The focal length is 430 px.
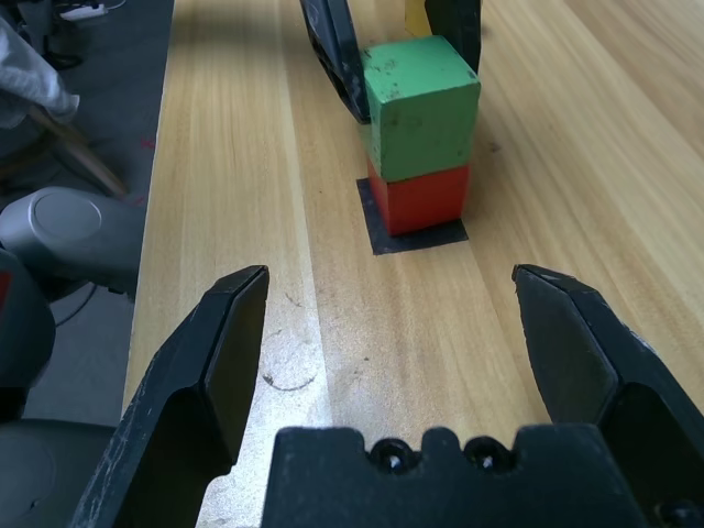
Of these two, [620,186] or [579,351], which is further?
[620,186]

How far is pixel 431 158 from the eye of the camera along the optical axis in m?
0.188

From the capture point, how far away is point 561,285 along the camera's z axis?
100mm

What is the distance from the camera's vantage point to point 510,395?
17.5 cm

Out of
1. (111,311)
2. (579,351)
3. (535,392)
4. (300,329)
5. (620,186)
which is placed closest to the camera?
(579,351)

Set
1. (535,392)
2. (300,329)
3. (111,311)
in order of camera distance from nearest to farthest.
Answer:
(535,392), (300,329), (111,311)

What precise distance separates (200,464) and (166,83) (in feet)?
1.027

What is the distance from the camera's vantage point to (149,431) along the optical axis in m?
0.071

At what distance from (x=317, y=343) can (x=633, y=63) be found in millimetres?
288

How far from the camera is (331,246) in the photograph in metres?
0.226

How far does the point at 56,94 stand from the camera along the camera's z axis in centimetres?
104.1

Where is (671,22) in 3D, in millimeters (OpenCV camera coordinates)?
(241, -178, 314)

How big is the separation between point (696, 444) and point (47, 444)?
39.6 cm

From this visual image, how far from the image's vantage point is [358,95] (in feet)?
0.571

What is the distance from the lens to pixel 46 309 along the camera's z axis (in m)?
0.400

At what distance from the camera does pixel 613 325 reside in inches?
3.44

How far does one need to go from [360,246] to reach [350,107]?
71mm

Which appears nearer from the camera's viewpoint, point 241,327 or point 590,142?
point 241,327

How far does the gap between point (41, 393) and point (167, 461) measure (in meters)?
1.189

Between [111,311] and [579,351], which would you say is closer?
[579,351]

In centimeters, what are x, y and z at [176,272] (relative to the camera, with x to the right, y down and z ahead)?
(-8.8, 0.5, 22.5)

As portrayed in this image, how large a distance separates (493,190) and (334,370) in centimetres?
13.2

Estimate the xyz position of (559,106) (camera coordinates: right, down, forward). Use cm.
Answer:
(13.7, -10.1, 27.3)
